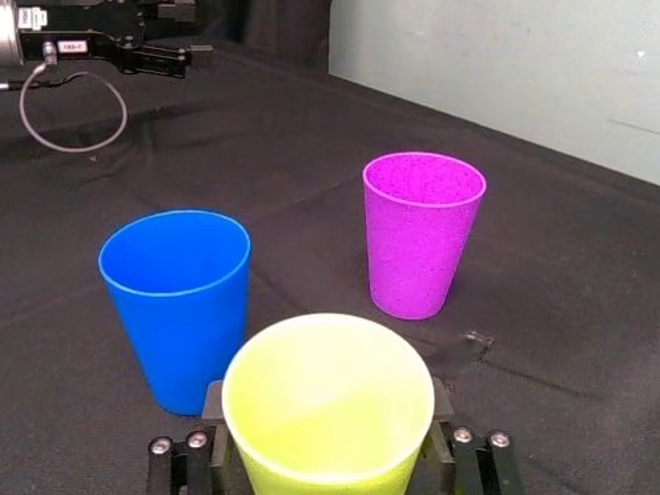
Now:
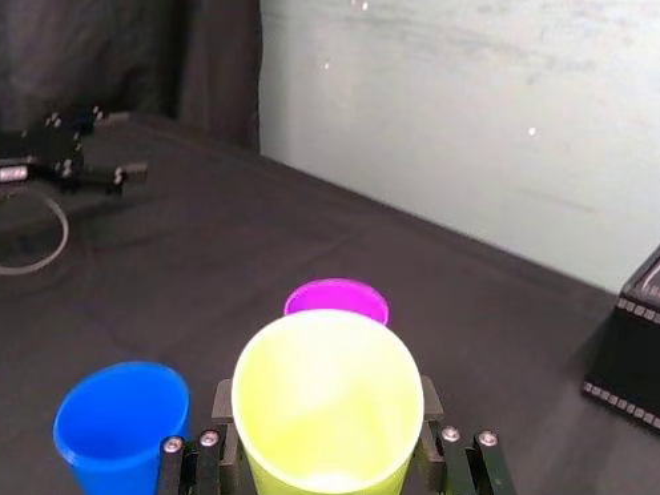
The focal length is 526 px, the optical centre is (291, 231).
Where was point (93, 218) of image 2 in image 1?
[154, 121]
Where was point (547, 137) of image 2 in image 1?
[659, 60]
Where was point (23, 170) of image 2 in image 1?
[83, 43]
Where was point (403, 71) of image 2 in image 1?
out of view
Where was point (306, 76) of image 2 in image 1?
[381, 4]
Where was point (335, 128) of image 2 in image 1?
[410, 61]
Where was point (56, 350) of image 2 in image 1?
[109, 231]
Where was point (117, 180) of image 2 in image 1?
[181, 58]
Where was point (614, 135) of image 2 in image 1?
out of view
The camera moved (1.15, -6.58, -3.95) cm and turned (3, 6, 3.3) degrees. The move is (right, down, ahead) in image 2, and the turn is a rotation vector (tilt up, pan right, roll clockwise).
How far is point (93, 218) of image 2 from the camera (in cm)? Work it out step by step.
Same point in image 1: (154, 121)
Lens distortion: small
Without the rotation = (154, 121) rotated by (-3, -6, -3.3) degrees = (89, 156)
Shift in y = 156 - 218 = -62 px
Pixels from centre = 156 - 231 = -75 px
Depth = (focal length * move down - pixels from centre * move ahead) / shift = (526 * (-6.58) - (-75) * (-3.95)) / (-62) = (-3461.08 - 296.25) / (-62) = -3757.33 / (-62) = 60.6 cm
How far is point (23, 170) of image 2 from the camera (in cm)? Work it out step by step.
Same point in image 1: (83, 43)
Lens distortion: small
Without the rotation = (83, 43) rotated by (-3, -6, -3.3) degrees = (10, 79)
Shift in y = 79 - 170 = -91 px
Pixels from centre = 79 - 231 = -152 px
Depth = (focal length * move down - pixels from centre * move ahead) / shift = (526 * (-6.58) - (-152) * (-3.95)) / (-91) = (-3461.08 - 600.4) / (-91) = -4061.48 / (-91) = 44.6 cm
